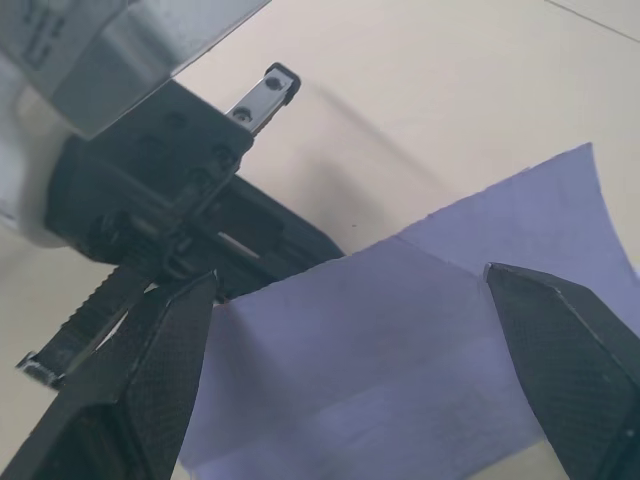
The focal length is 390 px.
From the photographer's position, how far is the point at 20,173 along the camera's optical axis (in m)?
0.08

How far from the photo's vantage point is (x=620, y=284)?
9.7 cm

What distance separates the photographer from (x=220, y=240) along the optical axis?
0.345 ft

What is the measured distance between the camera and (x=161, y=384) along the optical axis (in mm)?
65

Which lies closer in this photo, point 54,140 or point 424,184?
point 54,140

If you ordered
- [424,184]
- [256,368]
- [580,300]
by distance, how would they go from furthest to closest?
[424,184] > [256,368] > [580,300]

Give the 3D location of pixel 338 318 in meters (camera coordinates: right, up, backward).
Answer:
(0.005, -0.020, -0.098)

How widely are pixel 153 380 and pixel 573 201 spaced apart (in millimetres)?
106

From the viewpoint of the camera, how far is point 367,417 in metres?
0.09

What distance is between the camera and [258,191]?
4.42 inches

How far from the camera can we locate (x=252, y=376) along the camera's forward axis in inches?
3.84

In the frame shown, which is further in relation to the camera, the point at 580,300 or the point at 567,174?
the point at 567,174

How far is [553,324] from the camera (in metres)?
0.07

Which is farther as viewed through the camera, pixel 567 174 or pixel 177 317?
pixel 567 174

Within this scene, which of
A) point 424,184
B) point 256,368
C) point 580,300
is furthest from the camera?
point 424,184

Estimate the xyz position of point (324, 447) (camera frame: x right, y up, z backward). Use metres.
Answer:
(0.001, -0.050, -0.093)

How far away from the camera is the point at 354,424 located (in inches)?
3.70

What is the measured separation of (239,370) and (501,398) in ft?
0.21

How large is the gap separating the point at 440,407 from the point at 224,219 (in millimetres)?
73

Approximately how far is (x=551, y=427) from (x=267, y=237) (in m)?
0.07

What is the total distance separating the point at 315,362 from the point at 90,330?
5.6cm

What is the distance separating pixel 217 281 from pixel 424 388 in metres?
0.06

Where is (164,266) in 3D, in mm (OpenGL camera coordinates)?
(-41, -8, -103)
